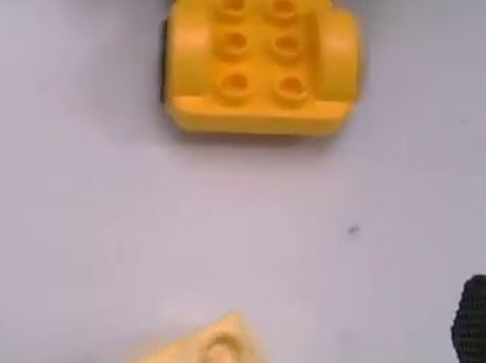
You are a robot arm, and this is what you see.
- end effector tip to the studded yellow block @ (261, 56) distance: 9 centimetres.
